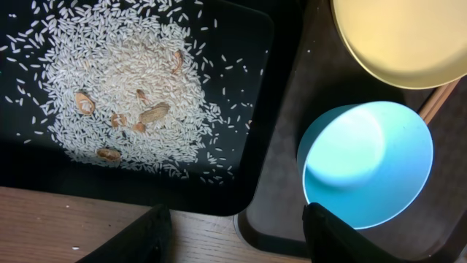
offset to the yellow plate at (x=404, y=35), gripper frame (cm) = right 15.9, up 5.7 and forward 16.7
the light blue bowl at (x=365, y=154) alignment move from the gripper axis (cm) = right 13.8 and down 5.8
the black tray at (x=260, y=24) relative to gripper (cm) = right 2.2, up 6.6 and forward 15.2
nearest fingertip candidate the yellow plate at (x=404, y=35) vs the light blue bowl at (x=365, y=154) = light blue bowl
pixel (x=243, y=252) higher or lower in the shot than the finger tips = lower
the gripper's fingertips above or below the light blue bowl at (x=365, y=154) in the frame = below
